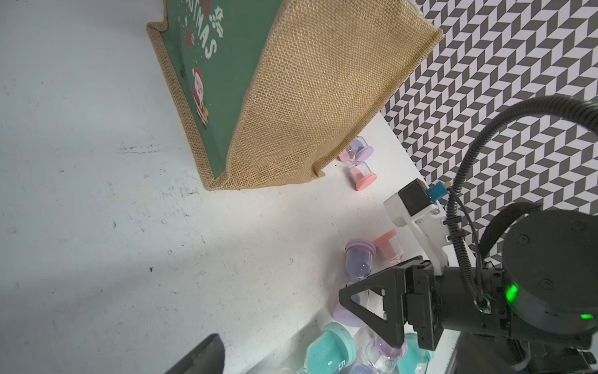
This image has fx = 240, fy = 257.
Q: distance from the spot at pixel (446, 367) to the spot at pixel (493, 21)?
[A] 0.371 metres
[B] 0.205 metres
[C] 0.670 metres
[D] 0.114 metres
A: C
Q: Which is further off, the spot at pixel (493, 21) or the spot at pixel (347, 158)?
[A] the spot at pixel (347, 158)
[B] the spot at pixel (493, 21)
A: B
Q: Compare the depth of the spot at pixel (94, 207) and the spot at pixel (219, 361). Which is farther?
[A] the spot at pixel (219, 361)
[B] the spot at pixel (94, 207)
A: B
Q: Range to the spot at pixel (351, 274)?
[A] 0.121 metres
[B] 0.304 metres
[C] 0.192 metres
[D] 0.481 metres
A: B
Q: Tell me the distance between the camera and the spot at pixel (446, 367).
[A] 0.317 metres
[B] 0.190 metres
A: A
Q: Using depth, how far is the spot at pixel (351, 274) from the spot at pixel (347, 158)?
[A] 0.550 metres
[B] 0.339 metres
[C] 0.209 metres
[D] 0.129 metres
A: C
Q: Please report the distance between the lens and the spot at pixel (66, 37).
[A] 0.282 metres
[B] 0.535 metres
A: A
